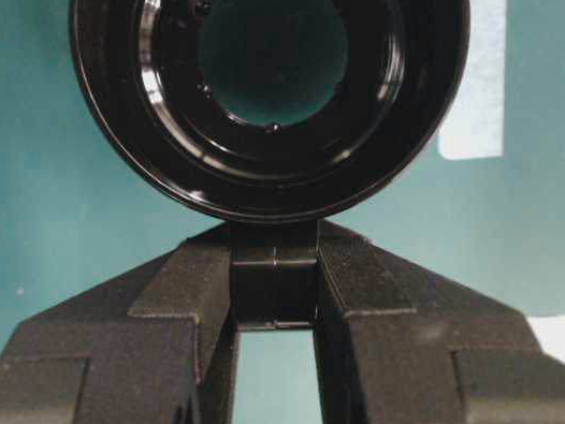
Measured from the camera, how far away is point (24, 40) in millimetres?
202

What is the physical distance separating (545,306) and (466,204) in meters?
0.040

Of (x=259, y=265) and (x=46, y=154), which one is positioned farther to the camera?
(x=46, y=154)

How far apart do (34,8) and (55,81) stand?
0.022m

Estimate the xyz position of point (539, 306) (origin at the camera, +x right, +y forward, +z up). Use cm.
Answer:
(7.8, 20.8, -2.9)

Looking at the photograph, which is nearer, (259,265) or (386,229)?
(259,265)

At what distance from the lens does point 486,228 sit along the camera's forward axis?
0.671 feet

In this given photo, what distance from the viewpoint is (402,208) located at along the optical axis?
205 mm

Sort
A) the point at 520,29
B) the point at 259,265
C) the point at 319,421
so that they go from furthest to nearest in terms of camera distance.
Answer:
the point at 319,421, the point at 520,29, the point at 259,265

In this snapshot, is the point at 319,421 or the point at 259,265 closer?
the point at 259,265

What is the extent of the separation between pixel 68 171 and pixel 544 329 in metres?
0.153

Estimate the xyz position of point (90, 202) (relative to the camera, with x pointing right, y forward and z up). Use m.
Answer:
(-0.059, 0.211, 0.003)

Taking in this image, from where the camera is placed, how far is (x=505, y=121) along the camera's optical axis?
0.198m

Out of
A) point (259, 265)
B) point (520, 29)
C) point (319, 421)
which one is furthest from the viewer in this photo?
point (319, 421)

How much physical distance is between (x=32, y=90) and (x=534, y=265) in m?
0.160

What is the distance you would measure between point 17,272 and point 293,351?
91 millimetres

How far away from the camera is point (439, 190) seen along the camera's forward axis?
20.3cm

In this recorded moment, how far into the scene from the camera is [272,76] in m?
0.189

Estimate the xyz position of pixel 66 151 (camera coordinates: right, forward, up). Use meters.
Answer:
(-0.066, 0.208, 0.018)

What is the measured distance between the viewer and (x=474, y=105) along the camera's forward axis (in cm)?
19.7

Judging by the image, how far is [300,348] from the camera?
0.216 meters

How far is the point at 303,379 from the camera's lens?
0.219 meters

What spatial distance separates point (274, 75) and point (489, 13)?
0.208 ft
